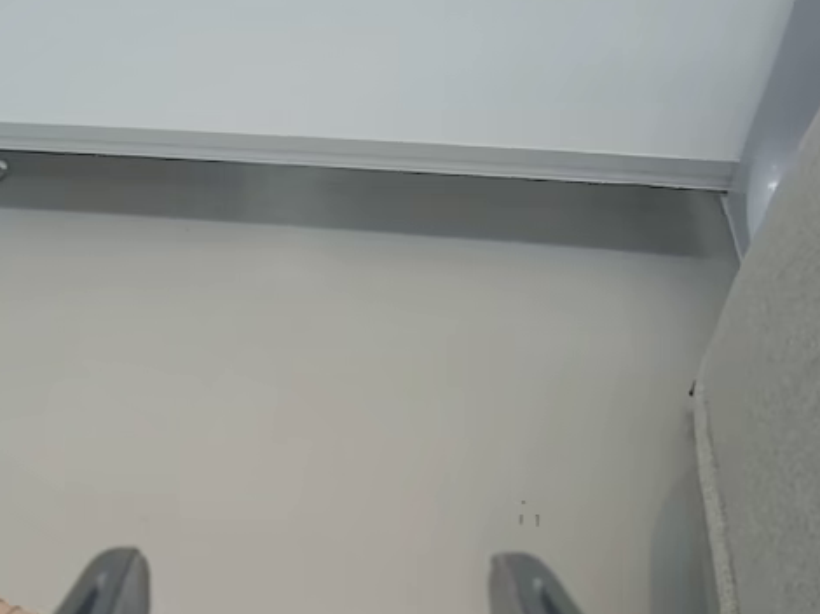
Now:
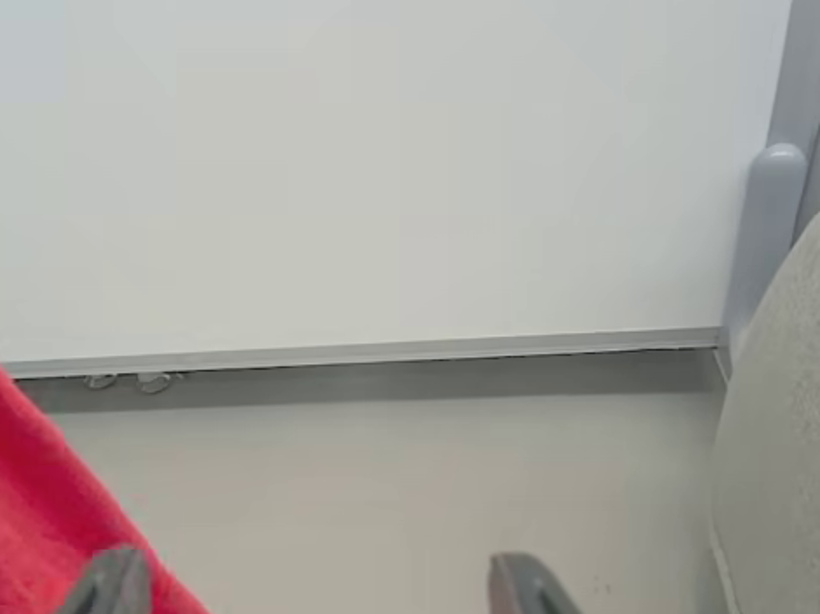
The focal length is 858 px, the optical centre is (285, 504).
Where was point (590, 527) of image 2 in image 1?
[525, 419]
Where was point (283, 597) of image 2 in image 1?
[94, 475]
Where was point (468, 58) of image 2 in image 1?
out of view
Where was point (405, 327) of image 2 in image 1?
[314, 116]
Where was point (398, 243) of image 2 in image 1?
out of view
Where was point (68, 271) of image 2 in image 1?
out of view
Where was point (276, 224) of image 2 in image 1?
out of view
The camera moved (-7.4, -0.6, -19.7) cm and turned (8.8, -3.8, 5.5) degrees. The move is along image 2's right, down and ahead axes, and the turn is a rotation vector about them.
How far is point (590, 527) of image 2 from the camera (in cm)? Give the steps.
Match in image 1: (525, 419)
Lens distortion: small
Corrected for the turn = (525, 419) rotated by (-8.8, 3.8, -5.5) degrees = (583, 525)
Disparity in x = 583 - 590 = -7 px, too small to triangulate
Depth ≈ 70.3 cm
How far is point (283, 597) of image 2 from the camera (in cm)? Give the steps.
Match in image 1: (94, 475)
Lens distortion: small
Corrected for the turn = (94, 475) rotated by (-8.8, 3.8, -5.5) degrees = (156, 622)
Disparity in x = 156 - 283 = -127 px
Pixels from centre = 156 - 285 = -129 px
Depth = (focal length · move right - pixels from centre · move ahead) / disparity = (858 · (-7.4) - (-129) · (-19.7)) / (-127) = (-6349.2 - 2541.3) / (-127) = -8890.5 / (-127) = 70.0 cm
